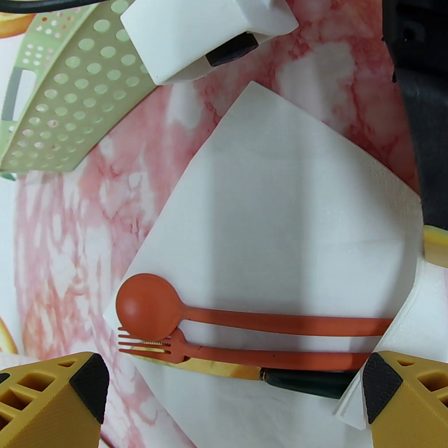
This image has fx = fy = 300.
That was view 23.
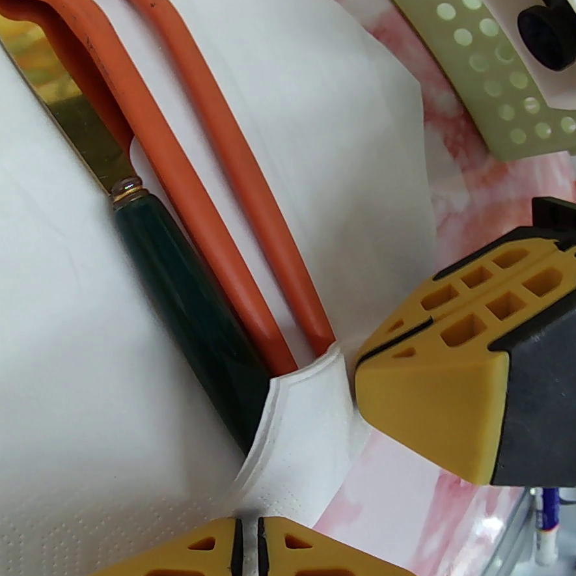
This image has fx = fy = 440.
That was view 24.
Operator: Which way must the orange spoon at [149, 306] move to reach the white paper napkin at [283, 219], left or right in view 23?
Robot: right
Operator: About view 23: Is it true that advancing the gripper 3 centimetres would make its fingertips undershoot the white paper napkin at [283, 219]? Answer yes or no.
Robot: yes
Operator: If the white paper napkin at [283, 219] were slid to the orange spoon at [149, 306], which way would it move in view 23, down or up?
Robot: down
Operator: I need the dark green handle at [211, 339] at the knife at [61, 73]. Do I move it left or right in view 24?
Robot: left
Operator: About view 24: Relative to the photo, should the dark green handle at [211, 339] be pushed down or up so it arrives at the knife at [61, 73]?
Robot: up
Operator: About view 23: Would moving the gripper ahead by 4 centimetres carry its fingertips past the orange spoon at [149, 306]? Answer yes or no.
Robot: no
